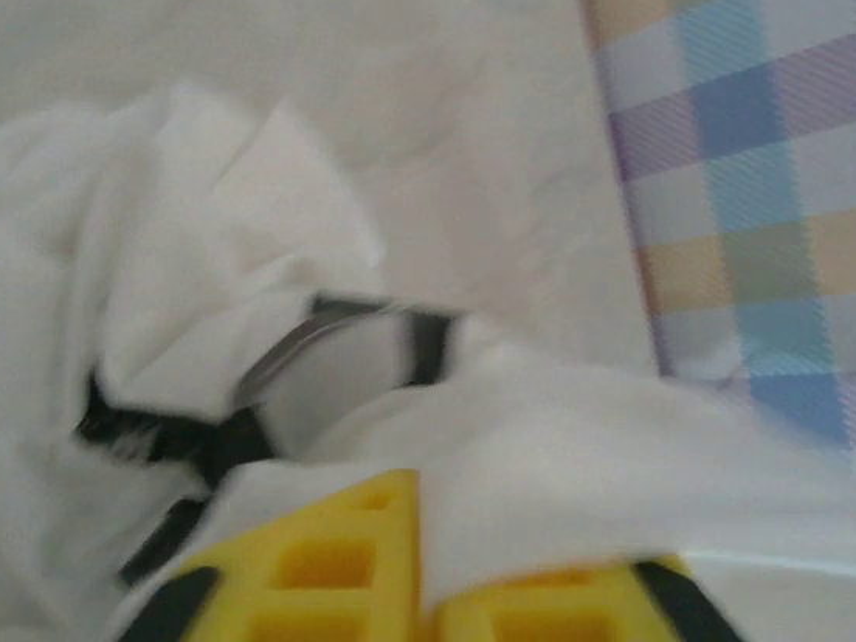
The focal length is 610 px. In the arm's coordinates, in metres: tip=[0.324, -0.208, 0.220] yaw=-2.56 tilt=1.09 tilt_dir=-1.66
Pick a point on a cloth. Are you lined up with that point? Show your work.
Cloth: at (137, 245)
Where the gripper would land if lowered straight down: (3, 484)
Error right in the image ≈ 0.011 m
Error up in the image ≈ 0.078 m
Image right, in the arm's axes = (cos(yaw), sin(yaw)) = (cos(-2.56), sin(-2.56)) = (-0.836, -0.549)
Image up, in the arm's axes = (-sin(yaw), cos(yaw)) = (0.549, -0.836)
Move = error right · image right + error up · image up = 0.011 · (-0.836, -0.549) + 0.078 · (0.549, -0.836) = (0.034, -0.071) m
New position = tip + move = (0.324, -0.208) + (0.034, -0.071) = (0.358, -0.279) m
Distance to move = √(0.034² + (-0.071)²) = 0.079 m
Lined up (within 0.02 m)? 0.079 ≥ 0.02, so no
